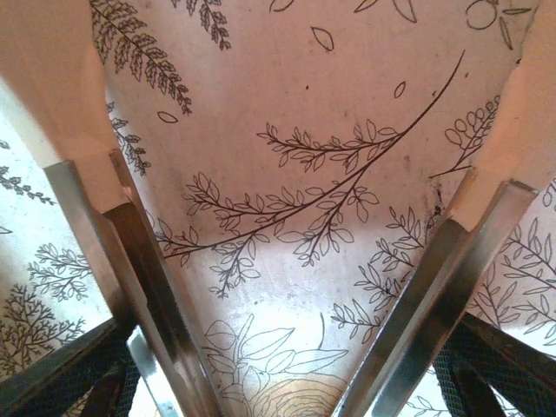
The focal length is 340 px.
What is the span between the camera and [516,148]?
0.245ft

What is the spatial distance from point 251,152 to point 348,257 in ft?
0.13

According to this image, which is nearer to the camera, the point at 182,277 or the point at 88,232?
the point at 88,232

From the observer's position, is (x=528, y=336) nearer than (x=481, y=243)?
No

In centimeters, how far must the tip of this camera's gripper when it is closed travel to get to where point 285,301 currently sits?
0.7

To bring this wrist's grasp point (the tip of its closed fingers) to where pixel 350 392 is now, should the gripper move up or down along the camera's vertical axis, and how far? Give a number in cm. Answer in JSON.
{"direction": "down", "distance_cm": 2.2}

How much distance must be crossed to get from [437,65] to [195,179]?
6.6 centimetres

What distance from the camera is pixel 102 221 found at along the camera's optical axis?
0.08 m

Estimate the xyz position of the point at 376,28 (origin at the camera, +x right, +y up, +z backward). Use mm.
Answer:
(23, 43, -78)

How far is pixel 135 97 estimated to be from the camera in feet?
0.28

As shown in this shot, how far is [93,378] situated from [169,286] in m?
0.03

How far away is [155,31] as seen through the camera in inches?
3.16

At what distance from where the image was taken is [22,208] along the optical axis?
0.303 feet

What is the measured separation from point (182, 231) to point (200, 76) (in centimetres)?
4.0

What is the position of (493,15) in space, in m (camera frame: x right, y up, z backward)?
(0.049, 0.045, -0.077)

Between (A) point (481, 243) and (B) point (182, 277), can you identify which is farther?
(B) point (182, 277)

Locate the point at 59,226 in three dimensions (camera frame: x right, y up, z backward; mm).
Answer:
(-61, -4, -93)

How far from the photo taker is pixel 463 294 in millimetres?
77

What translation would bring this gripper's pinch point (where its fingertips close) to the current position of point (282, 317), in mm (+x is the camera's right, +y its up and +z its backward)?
(-1, 2, -1)

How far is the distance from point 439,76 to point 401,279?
0.173 ft

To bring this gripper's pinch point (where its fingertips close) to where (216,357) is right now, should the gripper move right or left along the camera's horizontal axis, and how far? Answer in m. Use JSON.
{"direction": "left", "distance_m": 0.021}

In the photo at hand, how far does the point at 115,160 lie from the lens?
80 millimetres

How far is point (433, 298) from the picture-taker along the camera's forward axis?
3.17 inches

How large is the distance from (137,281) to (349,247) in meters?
0.05

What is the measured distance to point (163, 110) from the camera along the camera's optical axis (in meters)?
0.09
